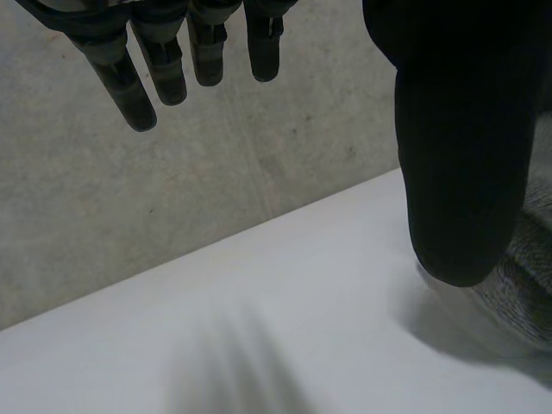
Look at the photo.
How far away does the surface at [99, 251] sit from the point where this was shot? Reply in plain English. Estimated at 59.0 centimeters.
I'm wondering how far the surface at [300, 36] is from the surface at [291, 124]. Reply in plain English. About 16.8 centimeters, straight-line.
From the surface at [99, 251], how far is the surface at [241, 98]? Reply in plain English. 37.4 centimeters
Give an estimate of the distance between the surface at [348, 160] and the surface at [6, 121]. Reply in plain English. 61.1 centimeters
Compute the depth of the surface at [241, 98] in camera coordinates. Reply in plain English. Estimated at 63.2 centimeters.
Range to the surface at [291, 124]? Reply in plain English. It's about 67.4 centimeters away.
